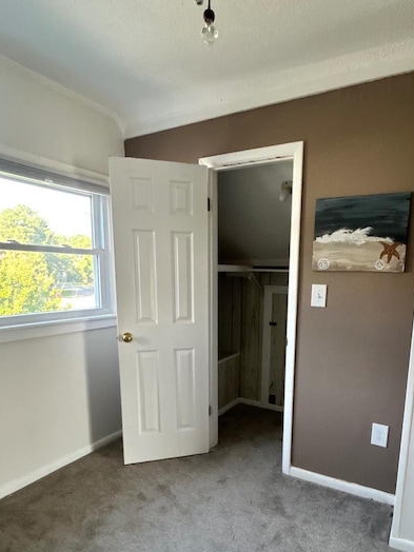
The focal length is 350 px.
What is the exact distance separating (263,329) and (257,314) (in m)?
0.16

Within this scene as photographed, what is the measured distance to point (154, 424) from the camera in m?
2.37

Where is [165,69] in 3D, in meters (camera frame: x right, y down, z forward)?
(-0.21, -1.15, 2.32)

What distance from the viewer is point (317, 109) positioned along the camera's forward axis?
7.03ft

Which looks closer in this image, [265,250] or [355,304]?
[355,304]

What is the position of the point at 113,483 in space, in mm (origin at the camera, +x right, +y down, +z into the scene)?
(-600, 1341, 2113)

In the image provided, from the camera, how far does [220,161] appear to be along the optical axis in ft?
8.20

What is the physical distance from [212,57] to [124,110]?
947 millimetres

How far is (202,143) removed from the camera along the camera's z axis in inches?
103

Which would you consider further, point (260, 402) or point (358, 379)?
point (260, 402)

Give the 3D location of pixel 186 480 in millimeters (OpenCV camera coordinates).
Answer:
(-129, 1338, 2088)

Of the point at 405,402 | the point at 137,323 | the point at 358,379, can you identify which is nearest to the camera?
the point at 405,402

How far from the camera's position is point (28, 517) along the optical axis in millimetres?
1822

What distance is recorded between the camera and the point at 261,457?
2345 mm

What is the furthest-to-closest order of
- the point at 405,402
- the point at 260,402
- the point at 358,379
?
the point at 260,402 → the point at 358,379 → the point at 405,402

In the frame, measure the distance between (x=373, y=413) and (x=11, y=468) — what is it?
222 cm

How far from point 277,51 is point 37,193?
165 centimetres

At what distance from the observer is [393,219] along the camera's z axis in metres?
1.84

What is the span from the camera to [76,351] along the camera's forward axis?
2524mm

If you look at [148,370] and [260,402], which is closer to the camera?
[148,370]

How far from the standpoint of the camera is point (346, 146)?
6.68ft

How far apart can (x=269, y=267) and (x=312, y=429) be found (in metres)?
1.67

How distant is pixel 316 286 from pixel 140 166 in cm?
133
